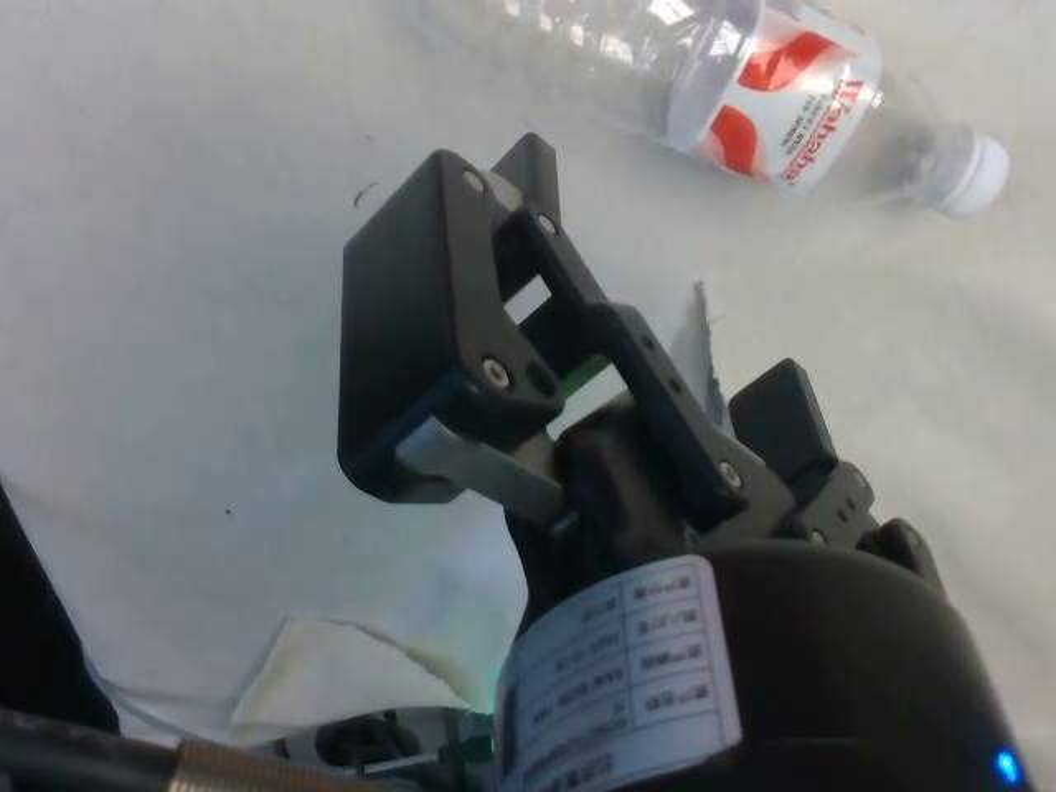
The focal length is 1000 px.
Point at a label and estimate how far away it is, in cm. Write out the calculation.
Position in the image: (804, 89)
Edges: (739, 72), (854, 131)
Apparent size = √((854 − 739)² + (131 − 72)²) = 129 px
Physical size ≈ 4.6 cm
Depth = focal length × physical size / apparent size = 1000 × 4.6 / 129 = 35.7 cm
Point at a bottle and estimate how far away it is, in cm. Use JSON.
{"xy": [768, 89], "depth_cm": 34.0}
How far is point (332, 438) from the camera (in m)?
0.519
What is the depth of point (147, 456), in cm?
53.0
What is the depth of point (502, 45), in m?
0.392
